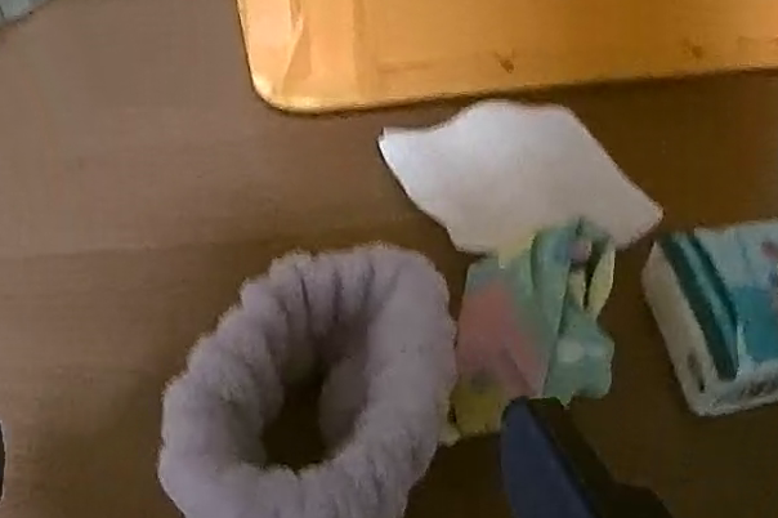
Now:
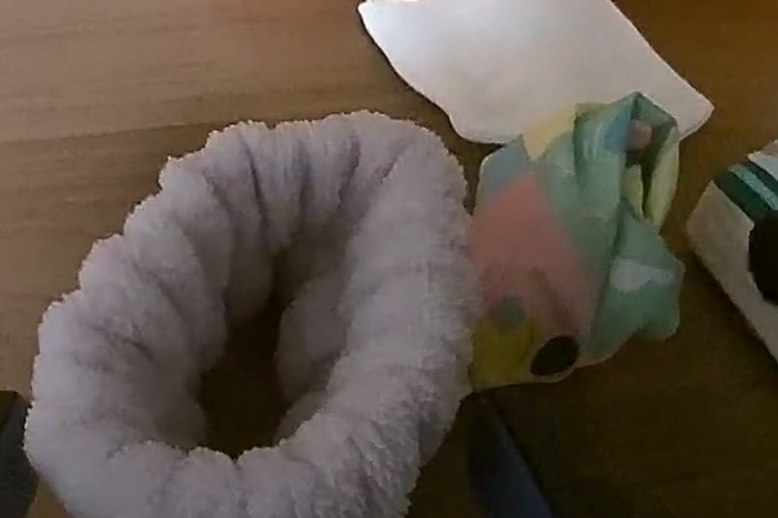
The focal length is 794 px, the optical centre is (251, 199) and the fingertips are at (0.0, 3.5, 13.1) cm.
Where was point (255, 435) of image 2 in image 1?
[307, 459]
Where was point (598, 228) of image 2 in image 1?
[547, 318]
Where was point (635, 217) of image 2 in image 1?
[576, 309]
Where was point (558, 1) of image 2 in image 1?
[539, 130]
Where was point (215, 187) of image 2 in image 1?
[278, 299]
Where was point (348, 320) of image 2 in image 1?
[368, 384]
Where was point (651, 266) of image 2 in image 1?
[587, 344]
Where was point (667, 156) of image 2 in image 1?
[606, 263]
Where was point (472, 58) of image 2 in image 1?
[468, 182]
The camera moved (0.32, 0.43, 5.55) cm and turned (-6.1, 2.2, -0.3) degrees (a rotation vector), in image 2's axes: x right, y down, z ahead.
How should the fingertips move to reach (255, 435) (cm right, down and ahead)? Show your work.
Same point in image 1: (307, 459)
Lens distortion: too large to triangulate
Depth by eye ≈ 14.3 cm
Right of the camera ≈ 0.1 cm
Down from the camera ≈ 4.4 cm
From the fingertips = (right, down, depth) - fingertips = (0.1, 4.4, 14.3) - (0.0, 3.5, 13.1) = (0.1, 0.9, 1.2) cm
Between the fingers? maybe
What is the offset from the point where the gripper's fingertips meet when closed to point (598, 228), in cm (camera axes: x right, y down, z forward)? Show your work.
Same point in image 1: (547, 318)
Lens distortion: large, but it has little effect on this depth
Corrected for the turn = (547, 318) rotated by (6.1, -2.2, 0.3) degrees = (510, 233)
Parallax in x = 510 - 598 = -88 px
Pixels from centre = 510 - 251 = 259 px
Depth = (focal length * move right - pixels from centre * move ahead) / parallax = (794 * 0.32 - 259 * 5.55) / (-88) = (254.08 - 1437.45) / (-88) = -1183.37 / (-88) = 13.4 cm
Right of the camera ≈ 6.3 cm
Down from the camera ≈ 0.5 cm
From the fingertips = (right, down, depth) - fingertips = (6.3, 0.5, 13.4) - (0.0, 3.5, 13.1) = (6.3, -3.0, 0.3) cm
Between the fingers? no
